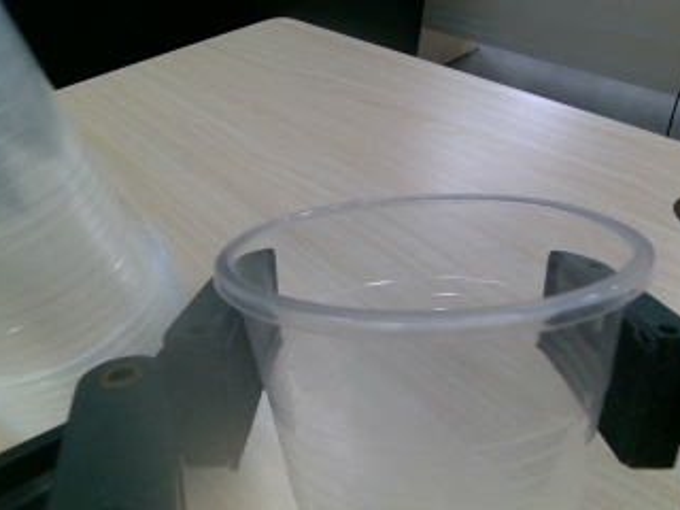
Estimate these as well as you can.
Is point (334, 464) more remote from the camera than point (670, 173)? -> No
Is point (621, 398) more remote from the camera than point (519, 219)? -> No
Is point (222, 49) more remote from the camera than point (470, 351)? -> Yes
